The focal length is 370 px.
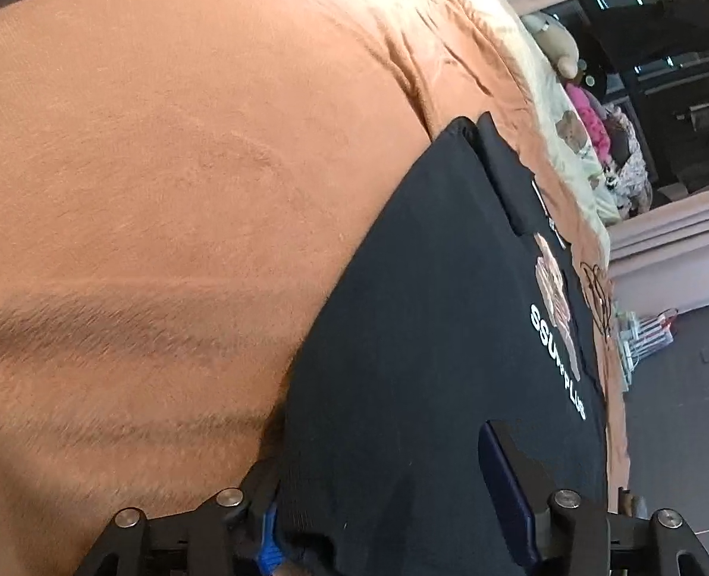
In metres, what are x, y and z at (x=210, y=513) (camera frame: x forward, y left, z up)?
(0.065, 0.033, -0.048)

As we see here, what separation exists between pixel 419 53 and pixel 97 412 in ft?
1.667

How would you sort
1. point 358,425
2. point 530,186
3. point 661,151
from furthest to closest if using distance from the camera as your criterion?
point 661,151, point 530,186, point 358,425

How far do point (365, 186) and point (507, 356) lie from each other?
0.168 meters

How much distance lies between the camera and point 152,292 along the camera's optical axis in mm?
93

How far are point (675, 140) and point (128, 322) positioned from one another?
2.607m

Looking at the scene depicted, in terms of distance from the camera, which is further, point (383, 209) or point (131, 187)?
point (383, 209)

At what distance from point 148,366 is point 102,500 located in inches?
1.51

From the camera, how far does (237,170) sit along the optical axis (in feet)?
0.432

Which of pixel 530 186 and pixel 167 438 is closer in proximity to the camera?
pixel 167 438

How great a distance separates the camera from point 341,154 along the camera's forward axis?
187mm

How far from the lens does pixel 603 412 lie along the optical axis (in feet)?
1.750

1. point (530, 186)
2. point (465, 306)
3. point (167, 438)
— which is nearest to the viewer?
point (167, 438)

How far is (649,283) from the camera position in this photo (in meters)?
1.504

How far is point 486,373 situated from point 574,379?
0.958 ft

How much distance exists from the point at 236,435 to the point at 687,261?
85.41 inches

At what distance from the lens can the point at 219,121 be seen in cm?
13.1

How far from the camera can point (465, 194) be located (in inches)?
12.24

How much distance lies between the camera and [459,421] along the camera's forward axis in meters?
0.182

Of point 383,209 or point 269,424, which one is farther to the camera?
point 383,209

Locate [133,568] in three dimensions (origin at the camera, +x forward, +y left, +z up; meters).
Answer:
(0.045, 0.045, -0.050)

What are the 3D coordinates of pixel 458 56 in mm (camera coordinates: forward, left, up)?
(610, -191, 473)

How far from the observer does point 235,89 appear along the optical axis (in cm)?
14.3
